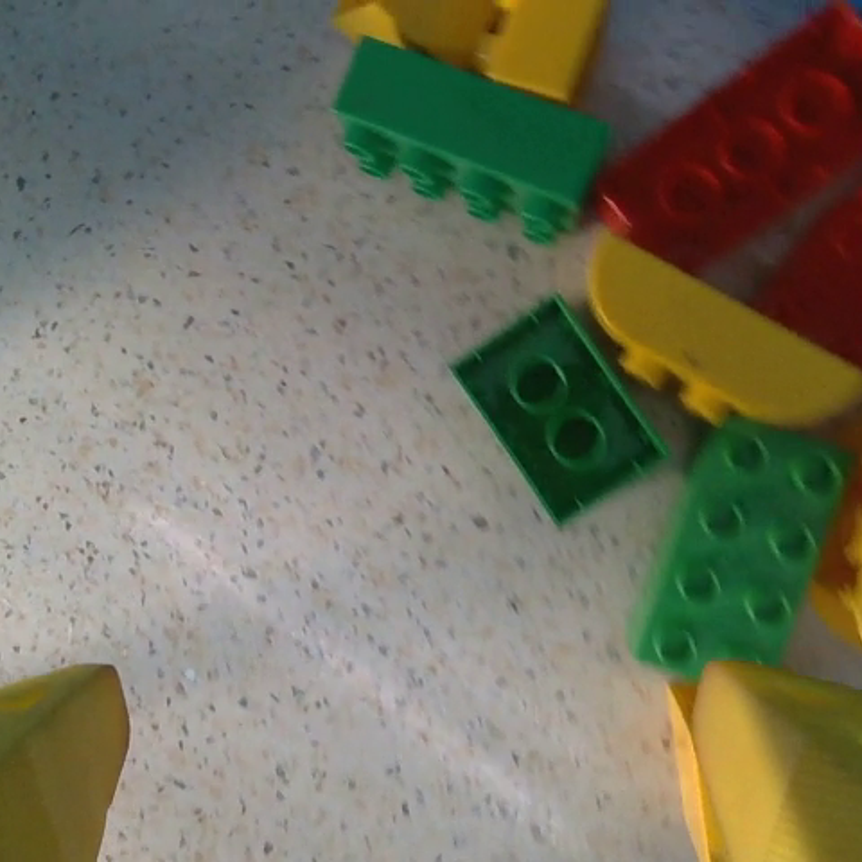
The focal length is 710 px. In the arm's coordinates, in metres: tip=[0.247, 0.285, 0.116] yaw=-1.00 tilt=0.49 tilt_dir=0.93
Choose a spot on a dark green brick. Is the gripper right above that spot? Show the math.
Dark green brick: at (557, 408)
Going straight down, the gripper lands at: (477, 562)
Offset right in the picture ≈ 0.021 m
Offset up in the picture ≈ 0.041 m
Picture right, in the arm's axes = (cos(yaw), sin(yaw)) = (cos(-1.00), sin(-1.00)) = (0.540, -0.841)
Picture up, in the arm's axes = (-sin(yaw), cos(yaw)) = (0.841, 0.540)
Move = offset right · picture right + offset up · picture up = 0.021 · (0.540, -0.841) + 0.041 · (0.841, 0.540) = (0.046, 0.004) m
Target = tip + move = (0.247, 0.285) + (0.046, 0.004) = (0.293, 0.289) m
Length of the move = √(0.046² + 0.004²) = 0.046 m
Lined up (within 0.02 m)? 0.046 ≥ 0.02, so no
